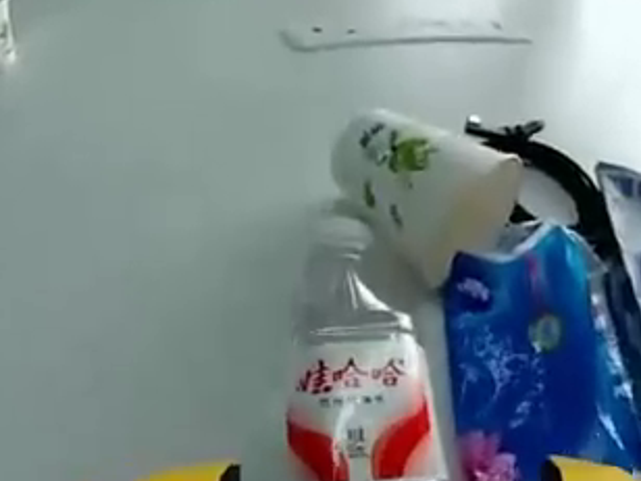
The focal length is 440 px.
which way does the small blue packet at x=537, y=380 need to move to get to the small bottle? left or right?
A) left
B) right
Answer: A
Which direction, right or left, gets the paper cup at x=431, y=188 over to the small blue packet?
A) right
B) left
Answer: A
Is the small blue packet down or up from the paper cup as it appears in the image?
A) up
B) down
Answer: B
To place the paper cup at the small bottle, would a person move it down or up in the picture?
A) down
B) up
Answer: A
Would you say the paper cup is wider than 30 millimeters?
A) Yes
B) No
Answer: A
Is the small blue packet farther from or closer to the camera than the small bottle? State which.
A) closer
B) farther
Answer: B
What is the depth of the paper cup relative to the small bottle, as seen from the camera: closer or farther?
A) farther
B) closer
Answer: A
